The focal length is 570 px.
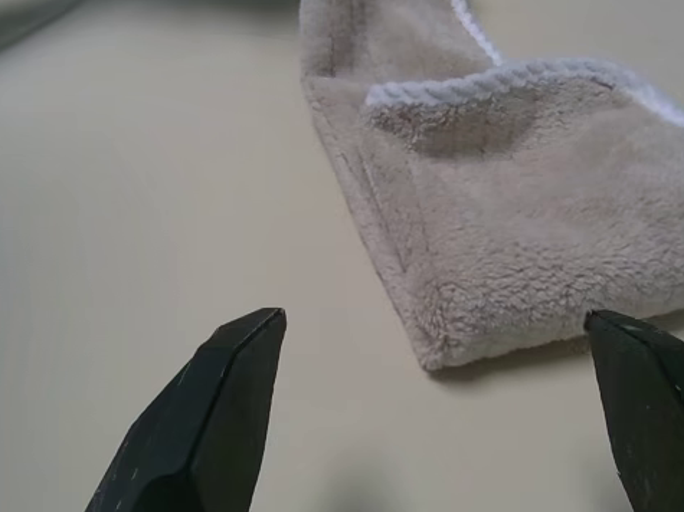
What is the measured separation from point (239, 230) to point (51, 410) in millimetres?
93

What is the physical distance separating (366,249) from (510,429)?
88 mm

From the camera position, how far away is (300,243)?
0.732 ft

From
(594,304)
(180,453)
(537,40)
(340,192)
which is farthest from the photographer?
(537,40)

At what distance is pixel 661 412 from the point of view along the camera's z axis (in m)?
0.084

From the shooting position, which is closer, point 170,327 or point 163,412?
point 163,412

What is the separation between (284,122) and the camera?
285mm

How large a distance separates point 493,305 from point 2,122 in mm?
248

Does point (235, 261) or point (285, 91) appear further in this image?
point (285, 91)

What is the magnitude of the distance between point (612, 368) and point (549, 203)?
10.5 centimetres

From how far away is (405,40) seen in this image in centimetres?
32.3

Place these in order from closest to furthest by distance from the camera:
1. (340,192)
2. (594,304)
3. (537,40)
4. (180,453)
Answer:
(180,453)
(594,304)
(340,192)
(537,40)

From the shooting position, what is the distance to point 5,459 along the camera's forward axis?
0.520 feet

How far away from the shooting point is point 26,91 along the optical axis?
0.991ft

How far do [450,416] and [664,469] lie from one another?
91mm

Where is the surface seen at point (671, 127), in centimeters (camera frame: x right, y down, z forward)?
(12.2, -4.8, 20.3)

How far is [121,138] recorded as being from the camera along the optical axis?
273 mm

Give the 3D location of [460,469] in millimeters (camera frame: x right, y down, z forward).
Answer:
(34, 61, 157)

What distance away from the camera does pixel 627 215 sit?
18.5 centimetres

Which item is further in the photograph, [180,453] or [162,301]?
[162,301]

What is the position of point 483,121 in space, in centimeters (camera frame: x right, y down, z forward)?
(5.6, -5.3, 22.5)

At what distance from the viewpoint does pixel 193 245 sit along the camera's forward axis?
0.221 metres
